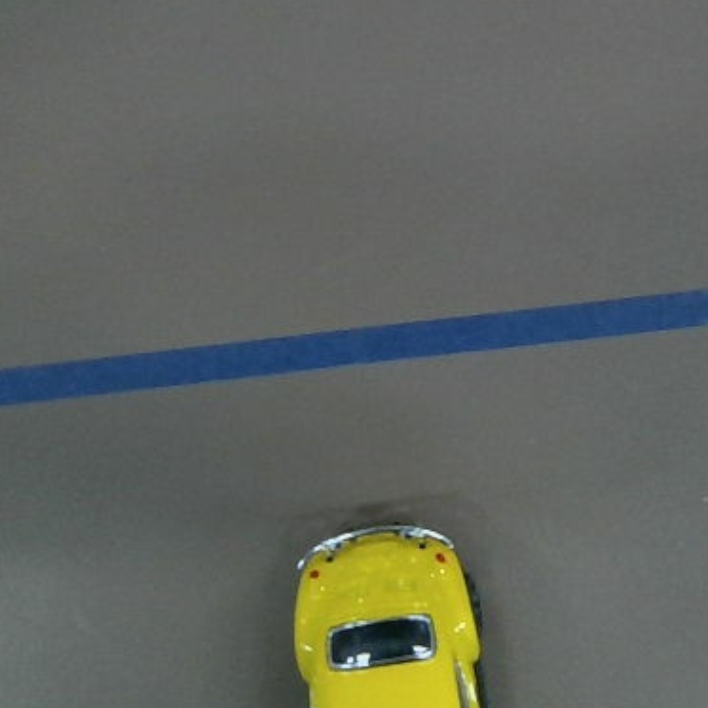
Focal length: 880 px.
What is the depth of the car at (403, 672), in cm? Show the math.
Physical size ~ 4.2 cm
Edge pixels: (309, 686), (480, 661)
Size in pixels = sqrt((480 - 309)**2 + (686 - 661)**2) = 173 px
Distance from the camera = focal length * physical size / size in pixels = 880 * 4.2 / 173 = 21.4 cm
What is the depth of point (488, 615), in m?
0.240
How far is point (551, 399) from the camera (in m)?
0.240
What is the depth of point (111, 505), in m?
0.241
